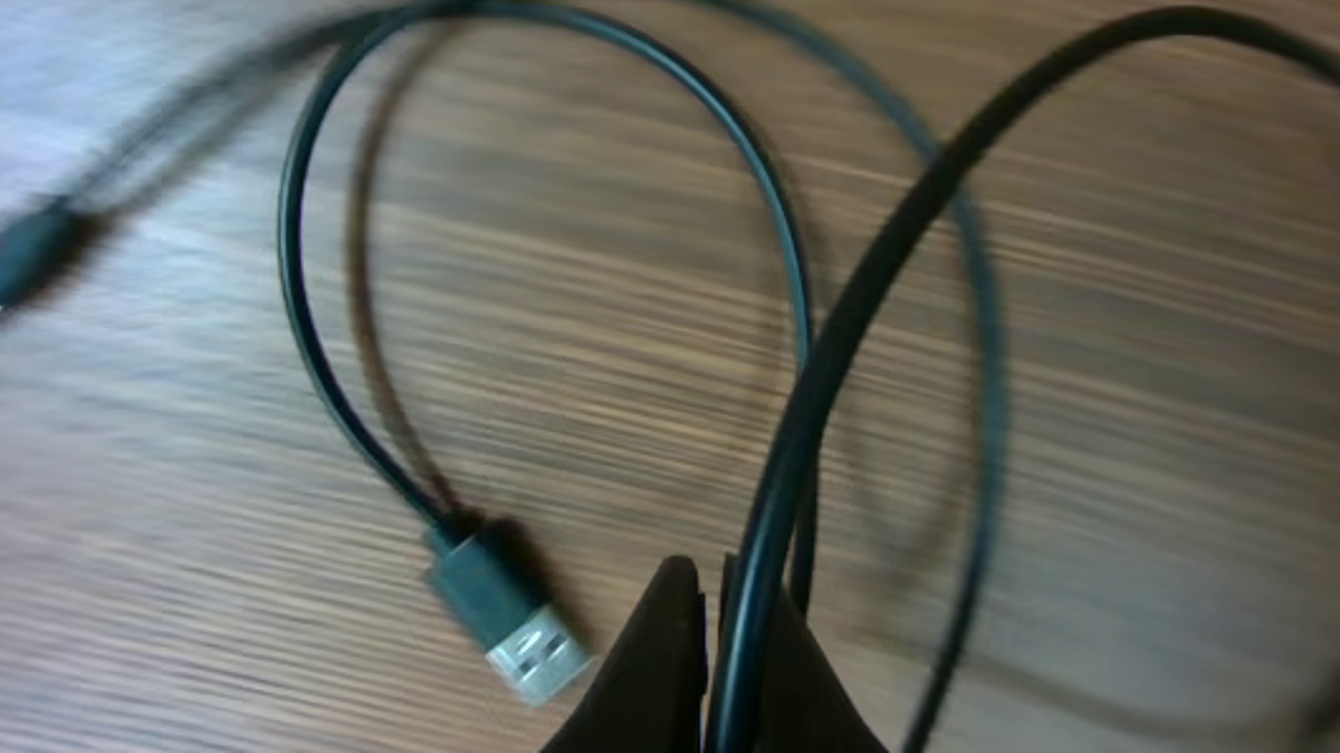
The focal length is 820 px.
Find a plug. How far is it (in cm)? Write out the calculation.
Pixel: (494, 597)
Edges: (451, 542), (563, 685)
Size in the image = √((563 − 451)² + (685 − 542)²) = 182 px
Real size ≈ 3.2 cm
Depth = focal length × real size / size in the image = 820 × 3.2 / 182 = 14.4 cm
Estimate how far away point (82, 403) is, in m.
0.140
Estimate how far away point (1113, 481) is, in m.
0.146
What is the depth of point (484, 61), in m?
0.144
